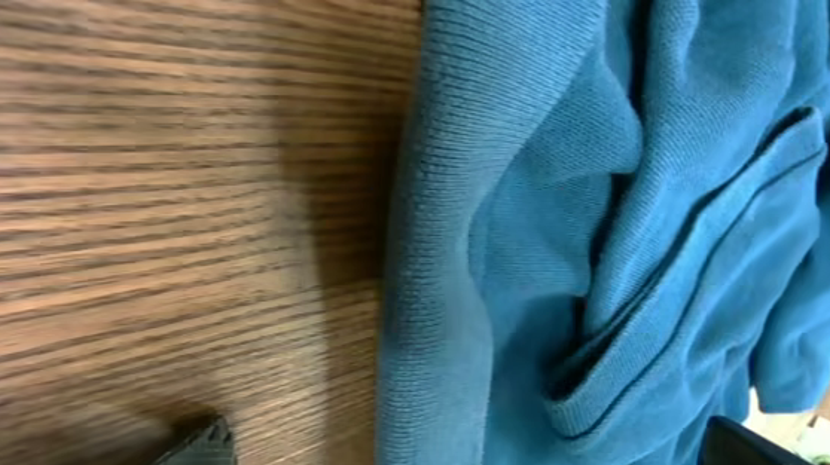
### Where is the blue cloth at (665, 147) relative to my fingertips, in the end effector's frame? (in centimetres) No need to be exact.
Right 5 centimetres; up 5 centimetres; forward 5 centimetres.

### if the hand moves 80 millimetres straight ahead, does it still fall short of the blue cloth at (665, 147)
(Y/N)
N.

